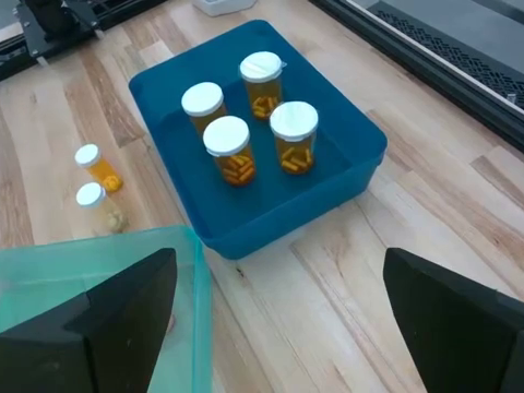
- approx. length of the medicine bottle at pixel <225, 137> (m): 0.074
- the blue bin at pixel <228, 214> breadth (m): 0.205
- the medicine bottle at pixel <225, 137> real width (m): 0.037
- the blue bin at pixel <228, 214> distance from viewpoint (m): 0.378
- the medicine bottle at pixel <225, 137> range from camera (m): 0.343
